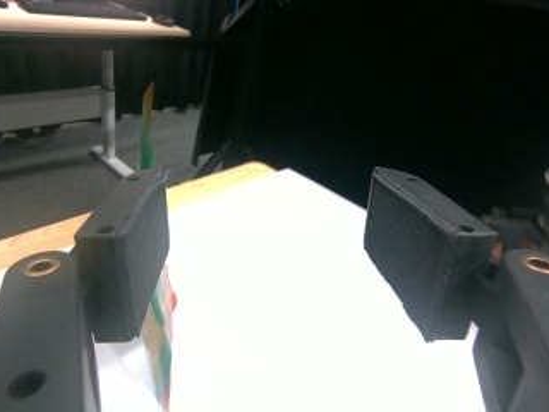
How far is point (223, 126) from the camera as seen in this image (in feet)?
5.445

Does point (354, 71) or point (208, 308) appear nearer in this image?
point (208, 308)

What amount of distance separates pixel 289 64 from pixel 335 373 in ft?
4.316

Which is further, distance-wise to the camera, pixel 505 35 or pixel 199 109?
pixel 199 109

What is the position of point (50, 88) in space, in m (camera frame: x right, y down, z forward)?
(-1.214, -0.638, 1.919)

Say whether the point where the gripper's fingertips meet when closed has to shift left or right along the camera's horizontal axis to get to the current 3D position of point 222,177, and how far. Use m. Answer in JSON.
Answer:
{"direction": "left", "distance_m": 0.095}

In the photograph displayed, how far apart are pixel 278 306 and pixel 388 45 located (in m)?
1.055

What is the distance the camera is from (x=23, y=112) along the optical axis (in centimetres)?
154.0

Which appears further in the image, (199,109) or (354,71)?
(199,109)

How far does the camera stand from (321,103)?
4.629ft

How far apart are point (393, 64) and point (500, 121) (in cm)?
35.4

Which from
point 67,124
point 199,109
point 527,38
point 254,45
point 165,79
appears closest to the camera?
point 527,38

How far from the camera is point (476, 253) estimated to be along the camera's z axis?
0.259ft

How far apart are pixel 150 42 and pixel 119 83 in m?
1.303

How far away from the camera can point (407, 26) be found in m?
1.155

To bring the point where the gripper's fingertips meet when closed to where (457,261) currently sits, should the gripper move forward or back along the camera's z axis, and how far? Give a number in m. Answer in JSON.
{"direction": "back", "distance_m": 0.029}

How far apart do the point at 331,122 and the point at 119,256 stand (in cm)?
138.4

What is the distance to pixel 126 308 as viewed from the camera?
0.076 metres

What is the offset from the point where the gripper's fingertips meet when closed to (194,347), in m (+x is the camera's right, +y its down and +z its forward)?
(-0.074, 0.142, 0.248)

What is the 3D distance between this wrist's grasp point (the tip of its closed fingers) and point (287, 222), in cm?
47.4

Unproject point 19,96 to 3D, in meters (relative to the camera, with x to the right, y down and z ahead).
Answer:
(-1.100, -0.471, 1.517)

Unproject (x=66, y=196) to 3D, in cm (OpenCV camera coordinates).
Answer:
(-96.5, -4.4, 164.8)

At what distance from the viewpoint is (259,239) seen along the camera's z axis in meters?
0.527

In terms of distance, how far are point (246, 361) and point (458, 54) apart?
1.072 m

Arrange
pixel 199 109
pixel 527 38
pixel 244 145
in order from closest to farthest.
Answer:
pixel 527 38, pixel 244 145, pixel 199 109

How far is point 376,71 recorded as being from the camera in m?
1.248

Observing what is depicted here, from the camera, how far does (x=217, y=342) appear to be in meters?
0.367
